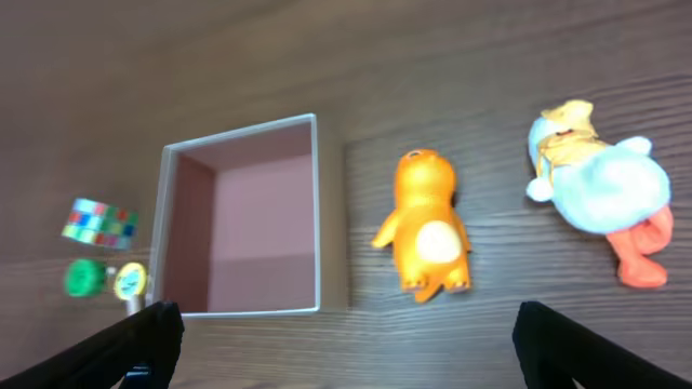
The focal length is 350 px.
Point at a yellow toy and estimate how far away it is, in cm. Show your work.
Pixel: (424, 228)
Endpoints: (402, 157), (432, 296)
Span in the image = √((432 - 402)² + (296 - 157)²) = 142 px
Physical span ≈ 13.8 cm
Depth = focal length × physical span / span in the image = 350 × 13.8 / 142 = 34.0 cm
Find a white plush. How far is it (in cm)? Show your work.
Pixel: (609, 193)
Endpoints: (590, 158), (609, 232)
Span in the image = √((609 - 590)² + (232 - 158)²) = 76 px
Physical span ≈ 6.3 cm
Depth = focal length × physical span / span in the image = 350 × 6.3 / 76 = 29.0 cm
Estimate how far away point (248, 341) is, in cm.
41.0
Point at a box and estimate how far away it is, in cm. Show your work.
Pixel: (249, 259)
Endpoints: (154, 220), (344, 212)
Span in the image = √((344 - 154)² + (220 - 212)²) = 190 px
Physical span ≈ 21.4 cm
Depth = focal length × physical span / span in the image = 350 × 21.4 / 190 = 39.4 cm
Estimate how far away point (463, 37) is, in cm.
43.0
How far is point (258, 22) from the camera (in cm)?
55.5
